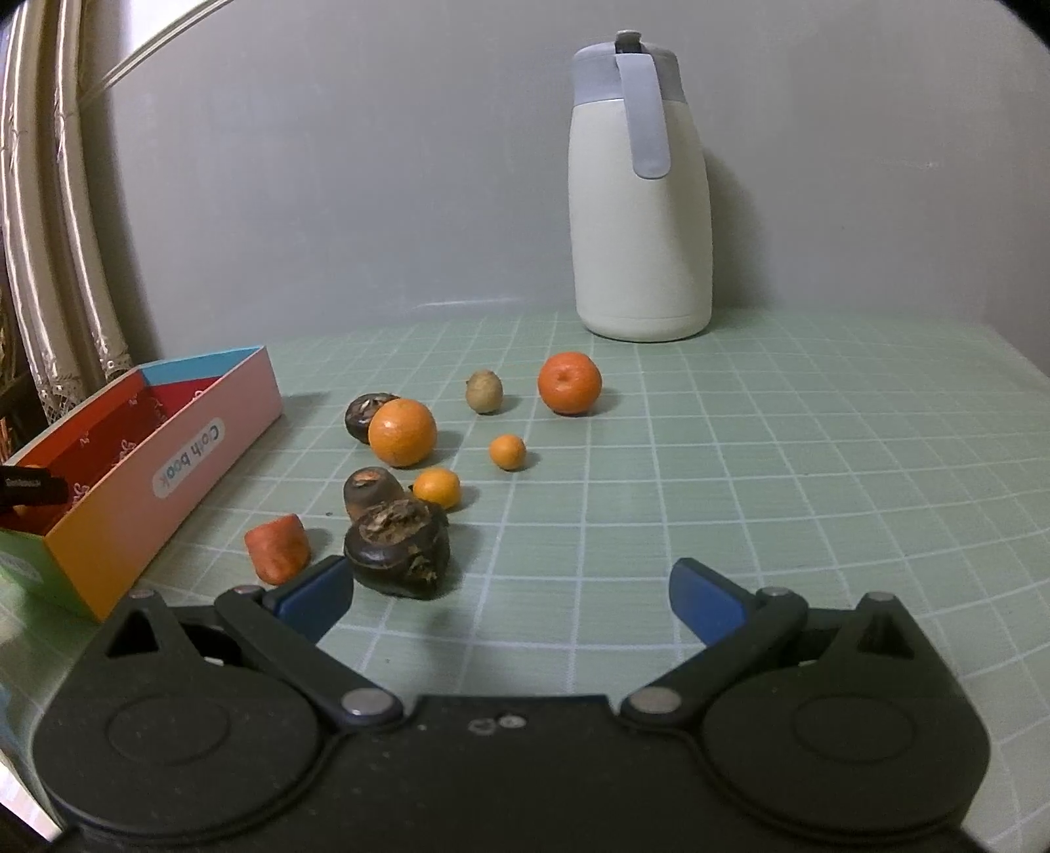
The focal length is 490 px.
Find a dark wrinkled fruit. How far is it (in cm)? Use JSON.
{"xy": [395, 549], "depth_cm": 17.5}
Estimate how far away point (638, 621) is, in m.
0.161
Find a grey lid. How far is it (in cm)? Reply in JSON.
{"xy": [596, 75], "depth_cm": 29.5}
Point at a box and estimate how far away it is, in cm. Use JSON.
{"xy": [140, 451], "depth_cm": 20.4}
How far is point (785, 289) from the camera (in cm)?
44.7
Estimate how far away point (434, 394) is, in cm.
34.7
